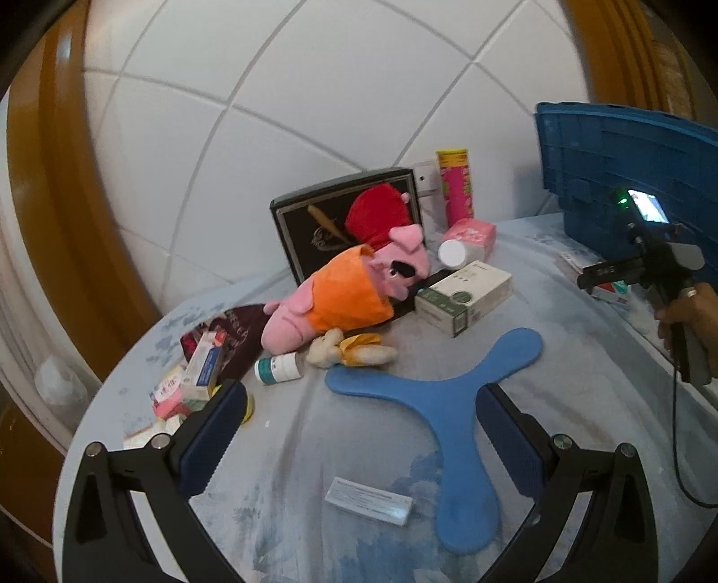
Checking: how far is the dark pouch seen at column 243, row 340 from my camera right now? I need it in centimeters. Format: JSON
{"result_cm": 37.3}

I want the one farther from the camera, the flat white packet seen at column 368, row 500 or the spot at pixel column 468, row 364. Format: JSON
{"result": "spot at pixel column 468, row 364"}

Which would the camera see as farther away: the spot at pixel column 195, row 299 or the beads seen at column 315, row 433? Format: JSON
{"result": null}

Is the blue three-armed boomerang seen at column 448, row 404 nearer than 10 cm to the camera or not? Format: JSON
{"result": false}

